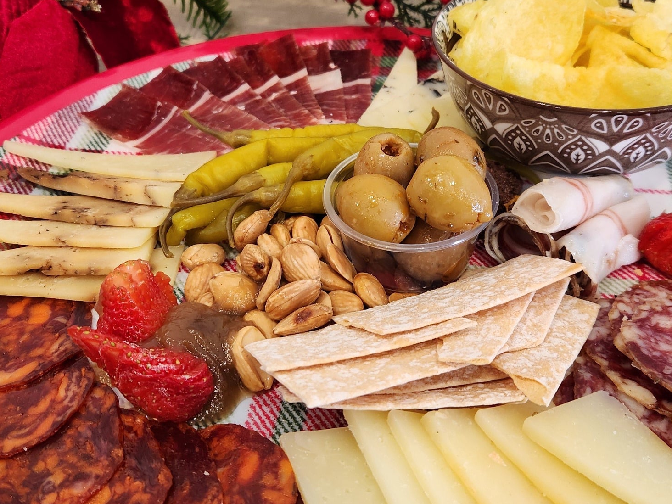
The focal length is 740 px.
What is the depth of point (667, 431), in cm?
25.4
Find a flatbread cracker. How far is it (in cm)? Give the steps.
Pixel: (463, 296)
Opposite edges: (338, 322), (582, 266)
Apparent size = sqrt((582 - 338)^2 + (322 - 266)^2) = 250 px
Actual size: about 9.5 cm
Depth = focal length * actual size / apparent size = 740 * 9.5 / 250 = 28.1 cm
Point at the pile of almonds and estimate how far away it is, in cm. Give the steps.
Pixel: (280, 285)
Opposite edges: (186, 299), (404, 294)
Apparent size = sqrt((404 - 186)^2 + (299 - 294)^2) = 218 px
Actual size: about 9.1 cm
Depth = focal length * actual size / apparent size = 740 * 9.1 / 218 = 30.9 cm
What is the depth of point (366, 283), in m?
0.305
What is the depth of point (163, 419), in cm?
26.6
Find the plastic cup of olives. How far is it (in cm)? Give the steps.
Pixel: (403, 256)
Opposite edges: (326, 215), (465, 268)
Apparent size = sqrt((465 - 326)^2 + (268 - 215)^2) = 149 px
Actual size: about 6.1 cm
Depth = focal length * actual size / apparent size = 740 * 6.1 / 149 = 30.3 cm
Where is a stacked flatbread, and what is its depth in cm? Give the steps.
Pixel: (441, 346)
Opposite edges: (274, 377), (596, 315)
Apparent size = sqrt((596 - 274)^2 + (377 - 315)^2) = 328 px
Actual size: about 11.6 cm
Depth = focal length * actual size / apparent size = 740 * 11.6 / 328 = 26.2 cm
